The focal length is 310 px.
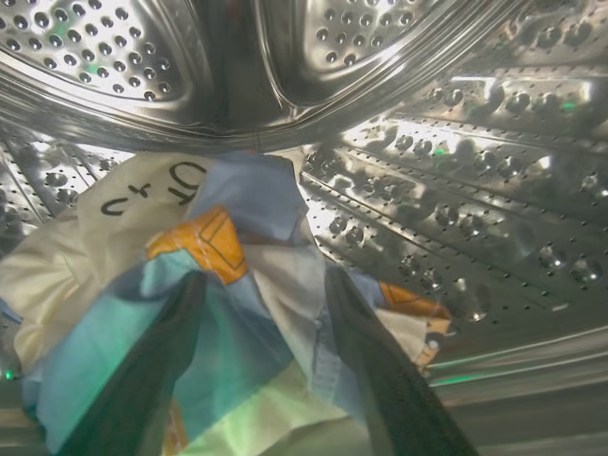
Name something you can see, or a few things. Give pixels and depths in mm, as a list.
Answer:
- clothes (224, 253): 103 mm

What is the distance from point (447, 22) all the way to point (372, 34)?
5.6cm

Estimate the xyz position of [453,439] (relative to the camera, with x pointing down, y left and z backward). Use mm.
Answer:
(38, -27, -55)

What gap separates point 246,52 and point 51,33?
0.144m

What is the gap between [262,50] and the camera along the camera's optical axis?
236mm

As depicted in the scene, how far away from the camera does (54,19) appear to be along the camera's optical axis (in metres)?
0.203

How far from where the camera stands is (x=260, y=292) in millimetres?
104

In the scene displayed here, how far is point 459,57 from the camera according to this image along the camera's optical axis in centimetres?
25.0

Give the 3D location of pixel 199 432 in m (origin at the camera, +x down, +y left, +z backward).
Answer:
(0.070, 0.035, -0.098)

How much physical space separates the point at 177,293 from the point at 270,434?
2.38 inches

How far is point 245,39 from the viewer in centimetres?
22.8

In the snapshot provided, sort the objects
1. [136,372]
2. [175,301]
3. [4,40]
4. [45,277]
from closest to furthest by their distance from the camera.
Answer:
[136,372] < [175,301] < [45,277] < [4,40]

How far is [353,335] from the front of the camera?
0.079 meters

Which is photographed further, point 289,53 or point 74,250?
point 289,53

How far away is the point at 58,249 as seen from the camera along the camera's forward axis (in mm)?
133

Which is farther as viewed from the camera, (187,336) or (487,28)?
(487,28)

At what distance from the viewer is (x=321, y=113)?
0.949 feet

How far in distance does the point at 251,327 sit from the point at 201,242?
0.034 meters
